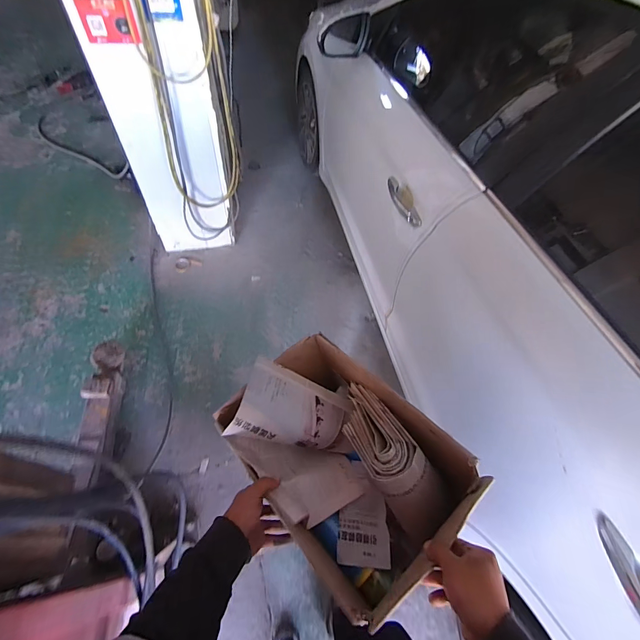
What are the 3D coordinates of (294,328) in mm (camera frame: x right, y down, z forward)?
(-132, 42, 1762)

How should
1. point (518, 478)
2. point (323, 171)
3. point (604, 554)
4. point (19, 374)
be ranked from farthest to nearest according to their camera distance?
1. point (323, 171)
2. point (19, 374)
3. point (518, 478)
4. point (604, 554)

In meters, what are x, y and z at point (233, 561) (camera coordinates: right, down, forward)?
(-0.119, 0.331, 0.487)

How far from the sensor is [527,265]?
75.2cm

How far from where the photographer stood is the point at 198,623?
1.343 feet

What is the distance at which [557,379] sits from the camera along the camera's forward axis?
27.47 inches

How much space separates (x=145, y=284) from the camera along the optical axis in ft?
6.10

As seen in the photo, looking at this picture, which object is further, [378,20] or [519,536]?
[378,20]

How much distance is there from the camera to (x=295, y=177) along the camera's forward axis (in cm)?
252.9

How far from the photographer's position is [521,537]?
77.9cm

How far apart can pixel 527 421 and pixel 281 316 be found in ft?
4.08

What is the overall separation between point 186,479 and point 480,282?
1.29 meters

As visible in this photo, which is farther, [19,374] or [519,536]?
[19,374]

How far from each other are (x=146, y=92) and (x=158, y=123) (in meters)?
0.11

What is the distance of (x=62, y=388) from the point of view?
155.8 cm

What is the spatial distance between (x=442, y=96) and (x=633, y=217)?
0.97 metres

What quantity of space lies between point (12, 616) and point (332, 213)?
6.545ft

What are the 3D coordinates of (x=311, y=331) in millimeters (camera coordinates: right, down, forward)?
(-42, 56, 1744)

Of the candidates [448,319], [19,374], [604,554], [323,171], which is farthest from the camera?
[323,171]

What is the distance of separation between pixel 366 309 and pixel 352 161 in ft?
2.38

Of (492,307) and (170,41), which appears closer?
(492,307)

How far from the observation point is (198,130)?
1.41m

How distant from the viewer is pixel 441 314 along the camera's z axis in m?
1.02
